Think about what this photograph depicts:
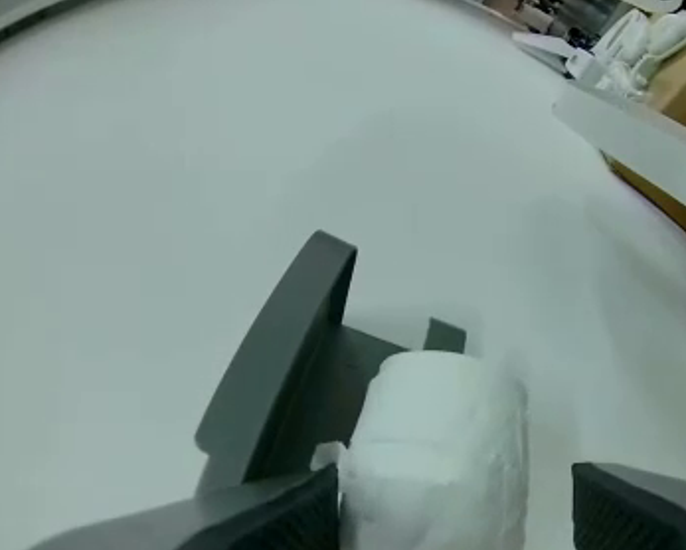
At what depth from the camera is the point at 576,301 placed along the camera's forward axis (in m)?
0.27

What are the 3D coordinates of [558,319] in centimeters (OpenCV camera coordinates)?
(22.0, 4.1, 25.3)

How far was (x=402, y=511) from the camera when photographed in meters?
0.07

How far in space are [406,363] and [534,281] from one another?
0.832 feet

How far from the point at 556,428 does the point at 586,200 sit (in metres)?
0.43

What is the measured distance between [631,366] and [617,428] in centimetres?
8.8

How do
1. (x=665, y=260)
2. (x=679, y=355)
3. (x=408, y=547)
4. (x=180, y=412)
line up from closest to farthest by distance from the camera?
(x=408, y=547) → (x=180, y=412) → (x=679, y=355) → (x=665, y=260)

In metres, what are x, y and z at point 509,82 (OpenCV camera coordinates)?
(0.426, -0.588, 0.726)

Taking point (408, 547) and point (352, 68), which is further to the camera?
point (352, 68)

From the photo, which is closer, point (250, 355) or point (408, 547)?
point (408, 547)

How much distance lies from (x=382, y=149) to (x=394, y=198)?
3.79 inches

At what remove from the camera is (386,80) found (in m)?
0.52

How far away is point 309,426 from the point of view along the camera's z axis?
177 mm

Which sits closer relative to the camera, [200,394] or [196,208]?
[200,394]

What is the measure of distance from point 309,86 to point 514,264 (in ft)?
1.33

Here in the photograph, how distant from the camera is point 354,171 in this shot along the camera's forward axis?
34.6 centimetres

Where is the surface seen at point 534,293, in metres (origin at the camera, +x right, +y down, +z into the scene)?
(0.198, 0.014, 0.270)

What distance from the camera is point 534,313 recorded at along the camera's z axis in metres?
0.25

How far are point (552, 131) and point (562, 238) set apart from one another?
41.8 centimetres

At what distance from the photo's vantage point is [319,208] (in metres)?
0.30

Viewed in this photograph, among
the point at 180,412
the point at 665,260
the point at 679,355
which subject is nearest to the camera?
the point at 180,412

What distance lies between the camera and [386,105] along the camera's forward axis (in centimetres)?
45.8

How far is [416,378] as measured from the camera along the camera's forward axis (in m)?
0.10
